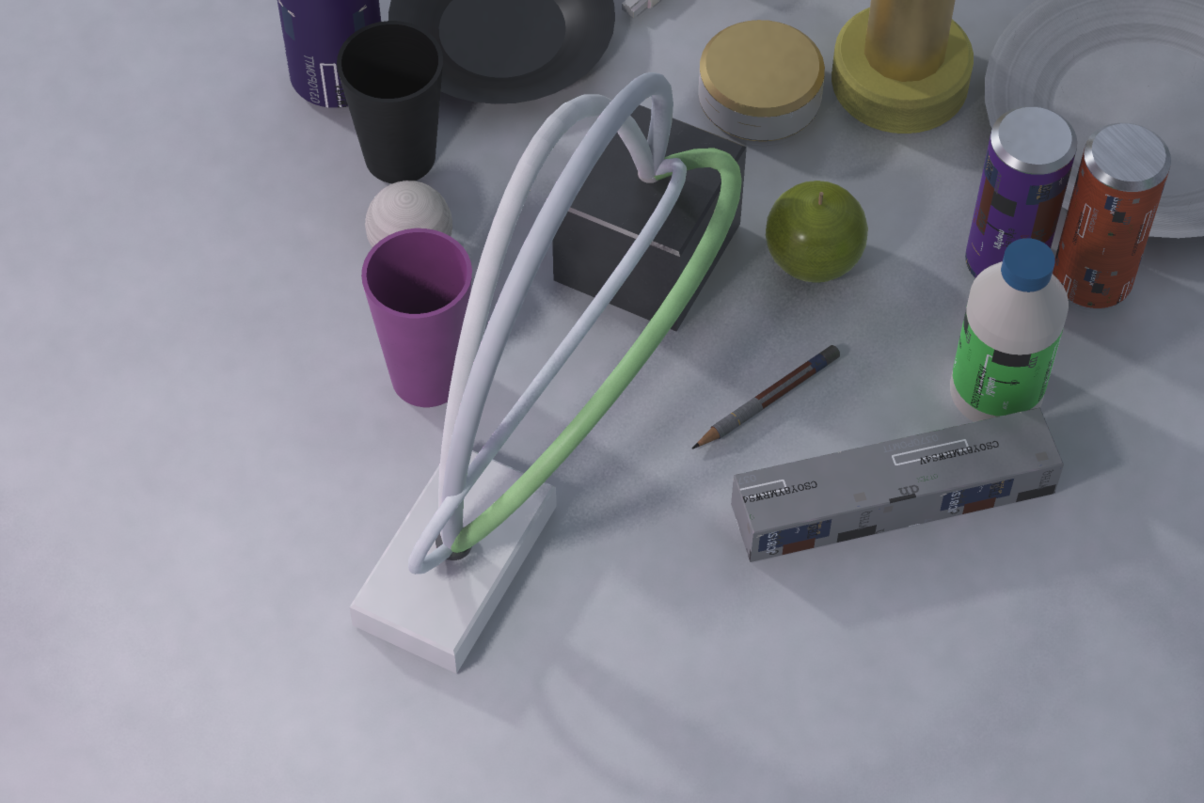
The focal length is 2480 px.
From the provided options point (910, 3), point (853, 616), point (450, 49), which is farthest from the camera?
point (450, 49)

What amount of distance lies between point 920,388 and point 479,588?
1.048 feet

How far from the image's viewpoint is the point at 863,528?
4.959 feet

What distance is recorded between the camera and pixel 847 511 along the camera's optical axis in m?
1.49

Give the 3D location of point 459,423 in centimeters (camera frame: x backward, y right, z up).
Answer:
(-135.9, -7.8, -1.2)

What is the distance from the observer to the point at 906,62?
1653 mm

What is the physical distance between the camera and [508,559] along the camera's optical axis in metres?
1.48

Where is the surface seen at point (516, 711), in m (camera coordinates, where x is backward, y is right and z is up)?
(-1.458, -0.050, -0.182)

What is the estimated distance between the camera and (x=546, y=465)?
138.8cm

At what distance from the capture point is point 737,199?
144.7cm

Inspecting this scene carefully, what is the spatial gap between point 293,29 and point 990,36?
0.49 m

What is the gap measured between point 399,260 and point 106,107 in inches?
12.03

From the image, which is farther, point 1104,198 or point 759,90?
point 759,90

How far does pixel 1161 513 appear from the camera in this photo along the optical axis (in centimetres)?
153.0

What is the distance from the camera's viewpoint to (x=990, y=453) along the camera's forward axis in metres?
1.51

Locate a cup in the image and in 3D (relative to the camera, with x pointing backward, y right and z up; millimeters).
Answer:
(419, 287), at (-1544, -114, 71)

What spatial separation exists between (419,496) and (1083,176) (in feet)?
1.48

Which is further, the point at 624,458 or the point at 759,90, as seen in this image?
the point at 759,90

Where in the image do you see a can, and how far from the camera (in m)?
(761, 80), 1.670 m
